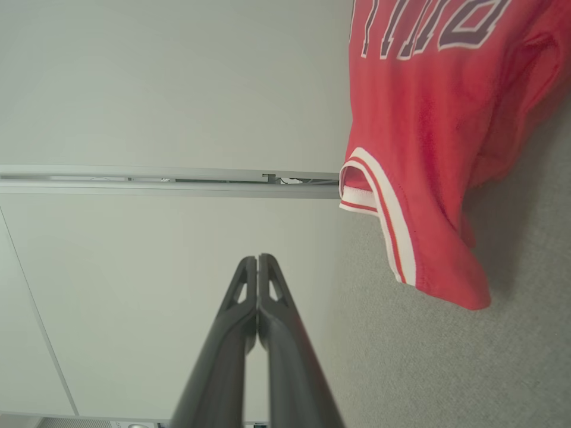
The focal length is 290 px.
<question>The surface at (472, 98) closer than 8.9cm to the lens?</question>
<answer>Nope.</answer>
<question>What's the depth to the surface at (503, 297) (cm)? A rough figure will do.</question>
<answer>Approximately 18cm.</answer>
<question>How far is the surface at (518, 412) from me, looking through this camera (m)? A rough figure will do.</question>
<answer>I'd say 0.16m.</answer>
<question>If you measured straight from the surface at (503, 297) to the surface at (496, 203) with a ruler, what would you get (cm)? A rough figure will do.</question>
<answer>approx 6cm</answer>
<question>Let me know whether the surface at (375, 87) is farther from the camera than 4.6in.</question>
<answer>Yep.</answer>
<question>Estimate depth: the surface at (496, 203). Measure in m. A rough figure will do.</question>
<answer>About 0.20m from the camera.</answer>
